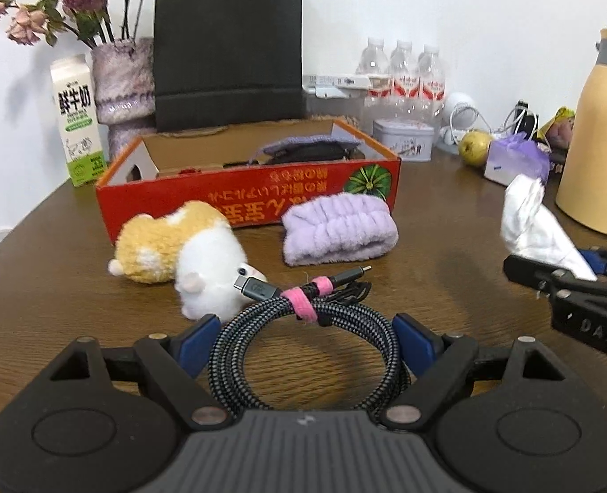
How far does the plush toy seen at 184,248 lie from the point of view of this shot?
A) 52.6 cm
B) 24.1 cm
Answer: B
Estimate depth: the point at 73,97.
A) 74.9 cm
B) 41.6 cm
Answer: B
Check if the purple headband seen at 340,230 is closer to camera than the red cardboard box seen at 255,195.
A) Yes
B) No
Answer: A
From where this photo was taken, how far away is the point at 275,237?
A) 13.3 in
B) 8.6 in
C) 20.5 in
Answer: A
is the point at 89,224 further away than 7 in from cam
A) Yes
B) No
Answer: A
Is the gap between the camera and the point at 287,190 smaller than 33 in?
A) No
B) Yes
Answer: B
